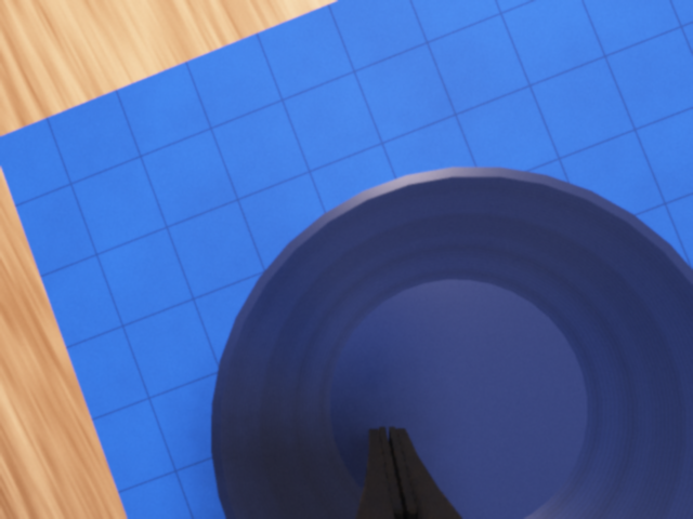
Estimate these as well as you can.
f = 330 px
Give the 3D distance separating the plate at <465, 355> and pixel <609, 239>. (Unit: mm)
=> around 60 mm
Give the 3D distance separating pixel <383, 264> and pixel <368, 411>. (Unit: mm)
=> around 55 mm
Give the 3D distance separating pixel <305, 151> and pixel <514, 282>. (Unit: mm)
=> around 92 mm
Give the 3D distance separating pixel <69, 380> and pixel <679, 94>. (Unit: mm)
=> around 258 mm
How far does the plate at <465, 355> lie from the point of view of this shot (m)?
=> around 0.122 m
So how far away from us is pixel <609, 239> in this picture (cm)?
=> around 10.6 cm
